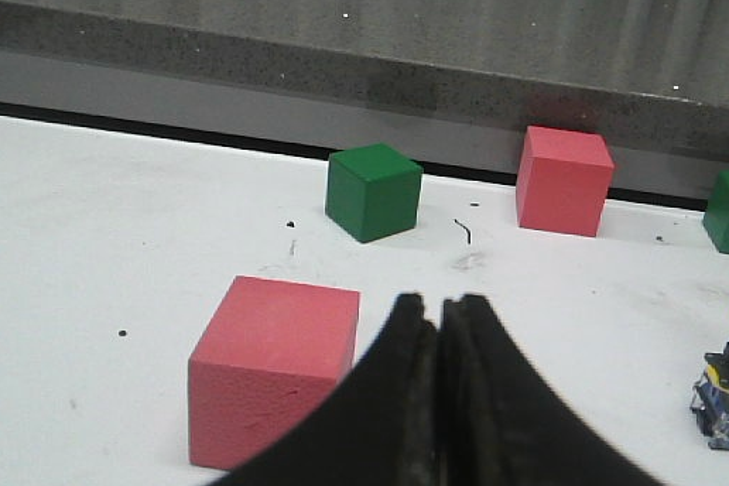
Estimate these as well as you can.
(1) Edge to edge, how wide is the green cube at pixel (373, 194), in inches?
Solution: Approximately 2.5 in.
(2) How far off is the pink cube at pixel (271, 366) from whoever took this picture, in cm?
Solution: Estimated at 27.2 cm.
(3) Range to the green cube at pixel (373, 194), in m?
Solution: About 0.461 m from the camera.
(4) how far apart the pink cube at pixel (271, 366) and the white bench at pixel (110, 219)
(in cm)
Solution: roughly 24.7 cm
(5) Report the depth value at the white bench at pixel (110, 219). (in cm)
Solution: Roughly 46.0 cm.
